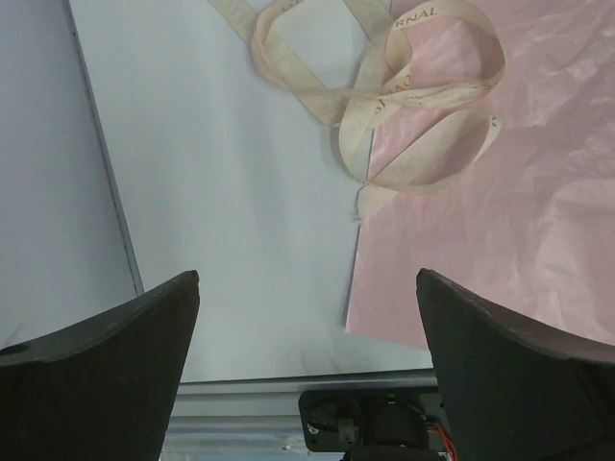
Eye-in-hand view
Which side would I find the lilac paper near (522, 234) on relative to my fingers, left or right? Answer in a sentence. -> I'd say right.
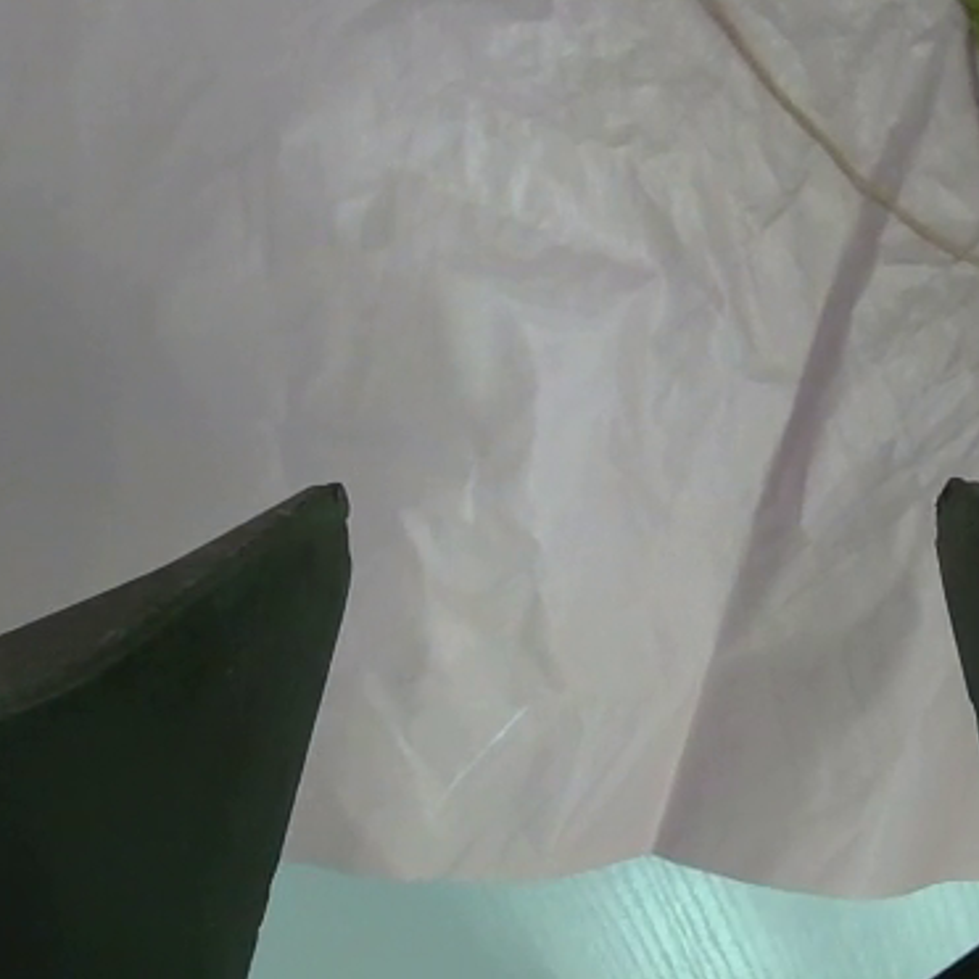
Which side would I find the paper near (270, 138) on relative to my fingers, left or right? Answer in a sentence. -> I'd say left.
